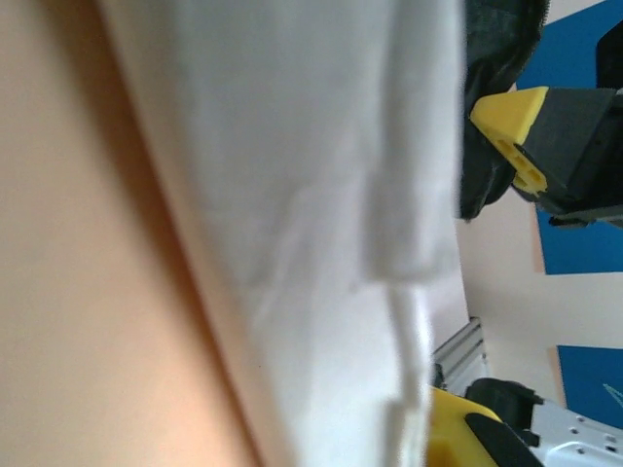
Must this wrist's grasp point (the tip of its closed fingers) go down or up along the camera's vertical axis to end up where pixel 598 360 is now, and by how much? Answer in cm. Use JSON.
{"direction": "down", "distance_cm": 17.6}

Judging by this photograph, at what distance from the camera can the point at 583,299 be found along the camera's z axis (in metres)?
0.635

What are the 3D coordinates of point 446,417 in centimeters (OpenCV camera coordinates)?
(2.2, 3.1, 6.3)

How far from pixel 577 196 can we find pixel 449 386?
0.482 meters

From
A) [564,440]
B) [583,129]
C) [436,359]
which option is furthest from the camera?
[436,359]

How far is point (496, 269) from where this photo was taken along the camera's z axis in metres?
0.713

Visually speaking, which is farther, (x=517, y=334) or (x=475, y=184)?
(x=517, y=334)

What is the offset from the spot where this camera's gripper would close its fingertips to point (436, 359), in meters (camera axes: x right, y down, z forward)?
(0.189, 0.159, 0.490)

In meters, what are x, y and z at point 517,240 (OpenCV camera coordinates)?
(0.371, 0.014, 0.687)

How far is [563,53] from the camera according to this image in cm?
61.8

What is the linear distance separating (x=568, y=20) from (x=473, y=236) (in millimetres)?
384

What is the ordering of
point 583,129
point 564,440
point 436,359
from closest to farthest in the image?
point 583,129 < point 564,440 < point 436,359

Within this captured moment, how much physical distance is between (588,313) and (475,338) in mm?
186

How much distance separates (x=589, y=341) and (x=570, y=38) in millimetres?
498

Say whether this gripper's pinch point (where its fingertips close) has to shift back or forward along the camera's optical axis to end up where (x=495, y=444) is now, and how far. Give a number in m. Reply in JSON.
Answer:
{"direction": "back", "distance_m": 0.037}

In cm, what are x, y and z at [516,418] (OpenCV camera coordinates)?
(21.9, 19.9, 40.6)

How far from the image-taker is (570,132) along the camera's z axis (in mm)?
203

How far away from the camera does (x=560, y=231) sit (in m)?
0.644

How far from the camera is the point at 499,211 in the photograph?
70.0cm

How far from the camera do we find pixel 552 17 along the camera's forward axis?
62.3cm

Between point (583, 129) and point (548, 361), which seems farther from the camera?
point (548, 361)

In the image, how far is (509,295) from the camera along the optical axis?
0.705 m

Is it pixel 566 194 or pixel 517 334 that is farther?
pixel 517 334

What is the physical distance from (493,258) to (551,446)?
0.390 meters

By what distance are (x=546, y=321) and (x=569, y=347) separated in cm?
5.3

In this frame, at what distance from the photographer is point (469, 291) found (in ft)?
2.455

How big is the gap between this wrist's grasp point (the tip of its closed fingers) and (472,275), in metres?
0.719
